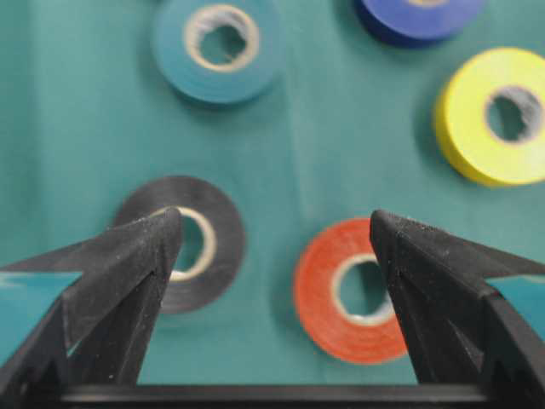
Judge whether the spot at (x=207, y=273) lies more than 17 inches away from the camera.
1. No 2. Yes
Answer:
1.
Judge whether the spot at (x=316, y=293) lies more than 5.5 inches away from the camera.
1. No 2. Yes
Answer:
2.
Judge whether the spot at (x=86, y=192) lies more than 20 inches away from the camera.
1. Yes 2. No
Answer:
2.
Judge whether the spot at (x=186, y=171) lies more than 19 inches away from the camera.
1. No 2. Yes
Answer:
1.
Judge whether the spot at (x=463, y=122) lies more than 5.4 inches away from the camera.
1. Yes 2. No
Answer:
1.
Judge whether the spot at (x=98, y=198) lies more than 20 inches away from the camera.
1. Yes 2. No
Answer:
2.
